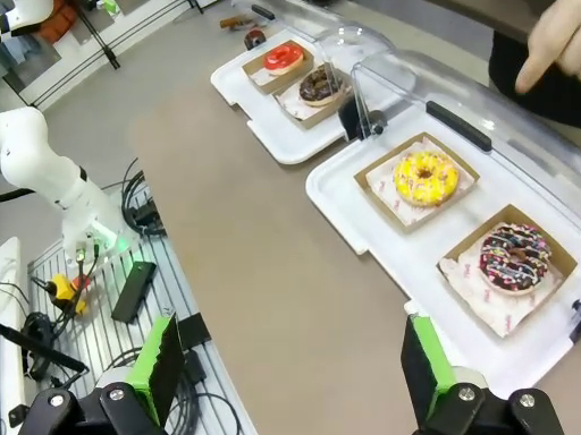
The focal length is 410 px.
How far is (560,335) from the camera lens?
40.2cm

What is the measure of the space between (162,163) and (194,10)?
358.6 centimetres

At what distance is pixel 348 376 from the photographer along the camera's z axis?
1.585 ft

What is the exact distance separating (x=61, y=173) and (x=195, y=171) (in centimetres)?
31.9

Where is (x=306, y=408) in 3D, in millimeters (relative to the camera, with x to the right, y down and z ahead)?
(22, 238, 476)

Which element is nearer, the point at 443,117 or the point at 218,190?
the point at 443,117

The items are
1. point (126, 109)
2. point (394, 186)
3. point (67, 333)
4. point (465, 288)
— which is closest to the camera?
point (465, 288)

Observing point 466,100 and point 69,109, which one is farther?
point 69,109

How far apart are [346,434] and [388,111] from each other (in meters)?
0.51

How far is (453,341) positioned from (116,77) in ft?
12.48

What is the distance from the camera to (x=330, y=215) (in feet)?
2.00

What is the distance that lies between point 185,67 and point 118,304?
2585 mm

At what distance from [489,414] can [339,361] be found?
1.427ft

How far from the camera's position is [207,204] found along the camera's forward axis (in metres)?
0.75

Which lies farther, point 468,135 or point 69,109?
point 69,109

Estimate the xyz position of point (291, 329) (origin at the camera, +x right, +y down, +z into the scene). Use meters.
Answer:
(0.001, 0.153, 0.549)

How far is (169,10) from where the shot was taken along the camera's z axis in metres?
3.76

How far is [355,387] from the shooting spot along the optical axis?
472 millimetres

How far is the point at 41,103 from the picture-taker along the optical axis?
3.61 metres

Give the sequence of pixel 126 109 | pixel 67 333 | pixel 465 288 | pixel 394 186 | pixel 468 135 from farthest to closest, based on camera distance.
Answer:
1. pixel 126 109
2. pixel 67 333
3. pixel 394 186
4. pixel 465 288
5. pixel 468 135

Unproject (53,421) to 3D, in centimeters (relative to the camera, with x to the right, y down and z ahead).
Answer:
(-5.4, 4.8, 7.6)

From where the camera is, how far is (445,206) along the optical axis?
56.7 centimetres

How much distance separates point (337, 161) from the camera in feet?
2.20
